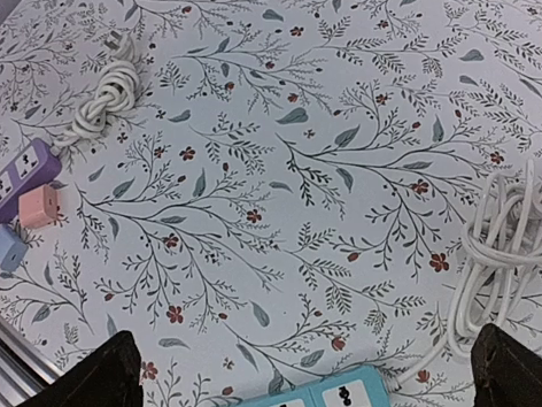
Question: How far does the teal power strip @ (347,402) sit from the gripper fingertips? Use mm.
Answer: It's 224 mm.

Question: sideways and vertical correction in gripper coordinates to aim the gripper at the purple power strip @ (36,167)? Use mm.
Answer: Go 315 mm to the left and 91 mm down.

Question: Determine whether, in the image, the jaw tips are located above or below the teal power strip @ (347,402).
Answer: The jaw tips appear above the teal power strip @ (347,402) in the image.

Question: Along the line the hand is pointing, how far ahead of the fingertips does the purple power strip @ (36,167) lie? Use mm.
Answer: It's 289 mm.

